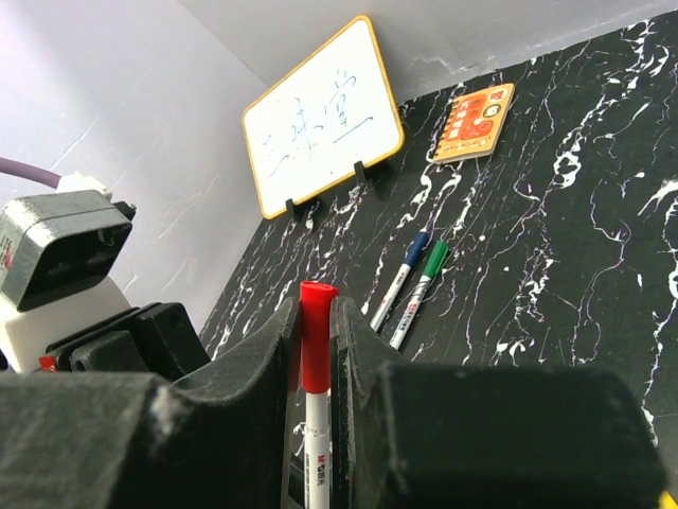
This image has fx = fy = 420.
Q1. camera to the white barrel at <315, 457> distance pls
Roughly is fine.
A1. about 16cm

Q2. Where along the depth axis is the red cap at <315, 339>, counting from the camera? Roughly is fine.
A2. about 15cm

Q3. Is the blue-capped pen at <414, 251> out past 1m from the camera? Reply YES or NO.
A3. NO

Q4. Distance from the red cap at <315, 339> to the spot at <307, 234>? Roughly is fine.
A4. about 52cm

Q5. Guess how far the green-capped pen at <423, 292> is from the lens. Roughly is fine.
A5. about 42cm

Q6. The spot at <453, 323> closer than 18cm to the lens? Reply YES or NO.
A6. NO

